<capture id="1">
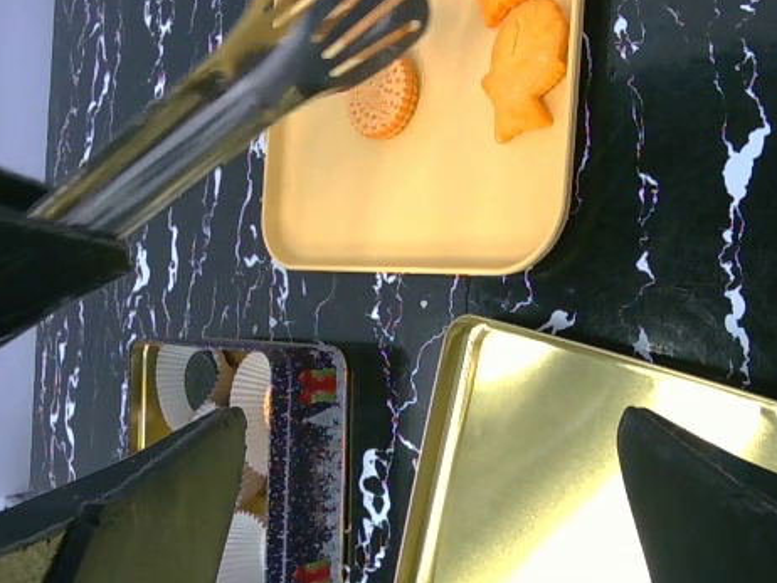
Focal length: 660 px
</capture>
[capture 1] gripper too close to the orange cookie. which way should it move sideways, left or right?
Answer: left
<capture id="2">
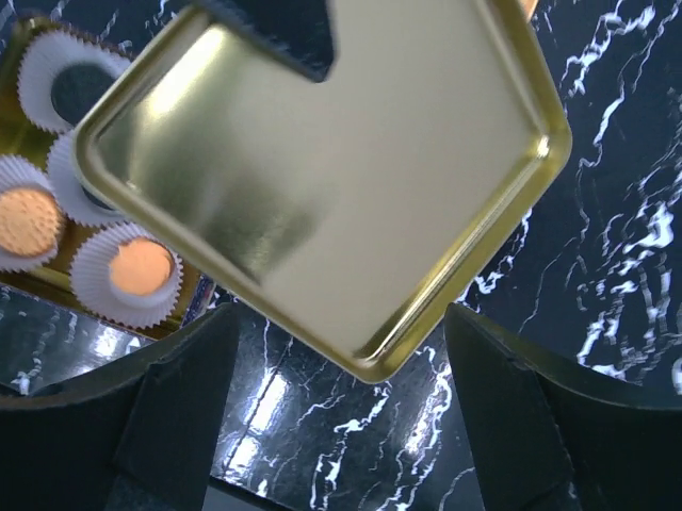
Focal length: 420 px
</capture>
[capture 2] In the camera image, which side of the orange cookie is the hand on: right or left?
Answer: right
